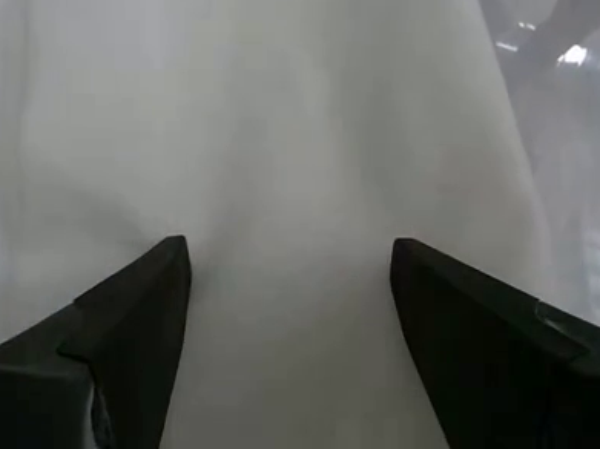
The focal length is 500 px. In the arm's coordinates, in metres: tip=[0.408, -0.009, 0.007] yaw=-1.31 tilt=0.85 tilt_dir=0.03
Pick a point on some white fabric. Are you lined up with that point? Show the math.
White fabric: at (235, 94)
Where the gripper would land, going straight down: (273, 276)
Error right in the image ~ -0.011 m
Error up in the image ~ 0.048 m
Image right, in the arm's axes = (cos(yaw), sin(yaw)) = (cos(-1.31), sin(-1.31)) = (0.258, -0.966)
Image up, in the arm's axes = (-sin(yaw), cos(yaw)) = (0.966, 0.258)
Move = error right * image right + error up * image up = -0.011 * (0.258, -0.966) + 0.048 * (0.966, 0.258) = (0.044, 0.023) m
New position = tip + move = (0.408, -0.009) + (0.044, 0.023) = (0.452, 0.014) m
Length of the move = sqrt(0.044**2 + 0.023**2) = 0.050 m
Lined up (within 0.02 m)? 0.050 >= 0.02, so no
